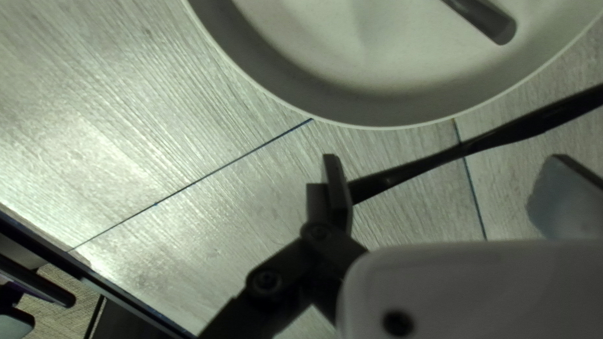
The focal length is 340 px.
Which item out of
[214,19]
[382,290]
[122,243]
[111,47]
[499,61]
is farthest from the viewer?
[122,243]

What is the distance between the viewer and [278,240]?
0.291m

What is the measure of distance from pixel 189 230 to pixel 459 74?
22.7cm

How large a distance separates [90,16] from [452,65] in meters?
0.208

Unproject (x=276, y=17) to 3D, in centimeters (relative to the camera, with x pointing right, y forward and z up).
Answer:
(-1.1, 18.1, 8.1)

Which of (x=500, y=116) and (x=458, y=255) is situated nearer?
(x=458, y=255)

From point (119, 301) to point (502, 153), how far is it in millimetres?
361

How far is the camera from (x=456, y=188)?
0.282 metres

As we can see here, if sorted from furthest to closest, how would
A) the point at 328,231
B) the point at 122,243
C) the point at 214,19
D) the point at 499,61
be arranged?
1. the point at 122,243
2. the point at 499,61
3. the point at 214,19
4. the point at 328,231

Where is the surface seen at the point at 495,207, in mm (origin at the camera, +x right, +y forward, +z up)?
(177, 301, -35)

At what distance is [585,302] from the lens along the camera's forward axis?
0.225ft

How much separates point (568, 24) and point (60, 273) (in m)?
0.402

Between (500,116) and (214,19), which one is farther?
(500,116)

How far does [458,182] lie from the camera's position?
277 millimetres

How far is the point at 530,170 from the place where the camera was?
0.916 feet

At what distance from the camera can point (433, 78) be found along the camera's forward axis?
213mm

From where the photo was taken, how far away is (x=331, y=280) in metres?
0.097

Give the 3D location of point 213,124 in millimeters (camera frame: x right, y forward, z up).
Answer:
(-55, 219, 28)

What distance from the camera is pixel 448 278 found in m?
0.074

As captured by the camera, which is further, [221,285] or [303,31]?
[221,285]

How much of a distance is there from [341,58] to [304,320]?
293 mm

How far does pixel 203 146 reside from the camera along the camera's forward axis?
22.8cm

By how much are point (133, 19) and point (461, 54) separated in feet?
0.625
